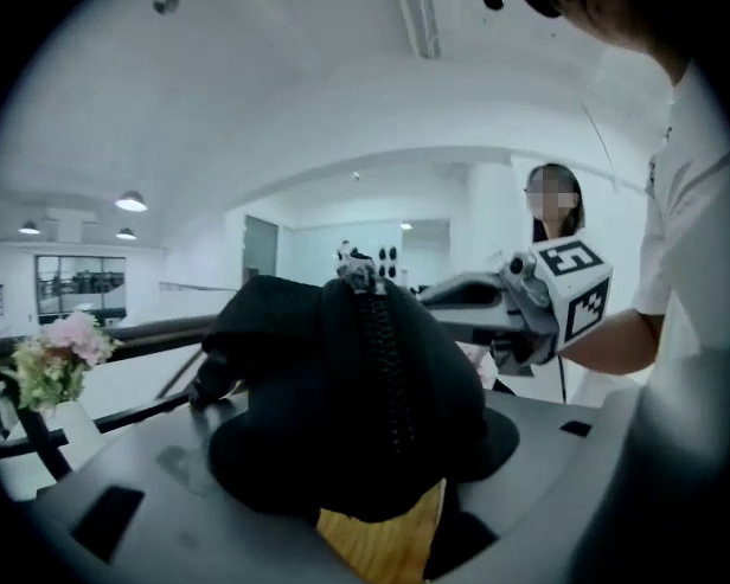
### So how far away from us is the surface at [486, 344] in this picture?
approximately 0.15 m

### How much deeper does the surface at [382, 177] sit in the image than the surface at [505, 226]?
approximately 1.63 m

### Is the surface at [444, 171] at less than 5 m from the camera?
yep

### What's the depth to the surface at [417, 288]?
approximately 6.14 m

